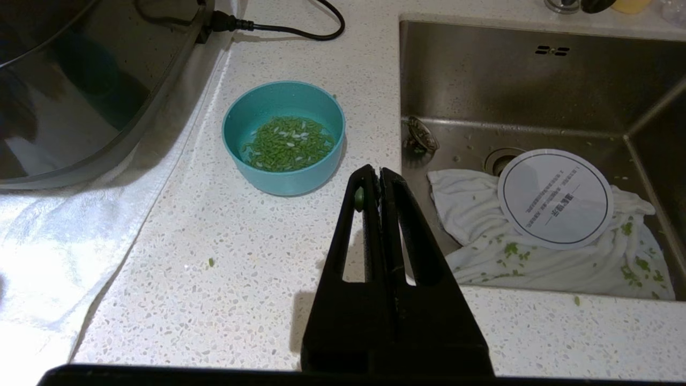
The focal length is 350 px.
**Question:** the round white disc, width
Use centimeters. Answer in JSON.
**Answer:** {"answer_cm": 18.2}

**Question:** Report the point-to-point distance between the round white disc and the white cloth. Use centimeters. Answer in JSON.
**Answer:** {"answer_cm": 10.1}

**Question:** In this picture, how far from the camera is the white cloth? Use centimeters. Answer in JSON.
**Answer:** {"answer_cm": 53.7}

